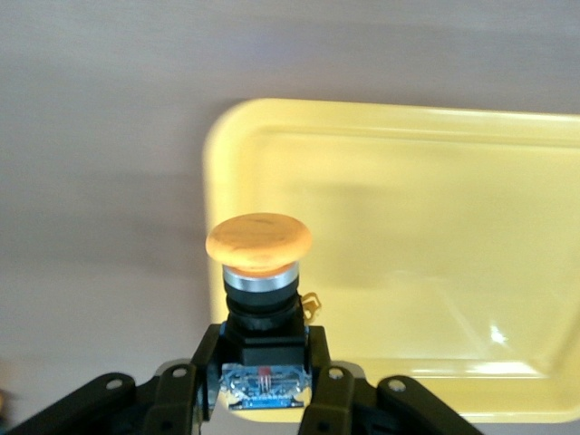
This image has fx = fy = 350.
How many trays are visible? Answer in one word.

One

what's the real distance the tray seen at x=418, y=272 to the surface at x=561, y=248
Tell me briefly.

Straight line: 111 mm.

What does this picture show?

A black gripper with a rounded orange-yellow piece at its center is held above a grey surface, beside a shallow yellow tray.

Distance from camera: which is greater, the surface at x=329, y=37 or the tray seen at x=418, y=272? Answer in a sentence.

The tray seen at x=418, y=272 is deeper.

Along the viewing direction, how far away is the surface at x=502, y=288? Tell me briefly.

Approximately 281 mm.

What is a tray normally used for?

Holding or carrying things

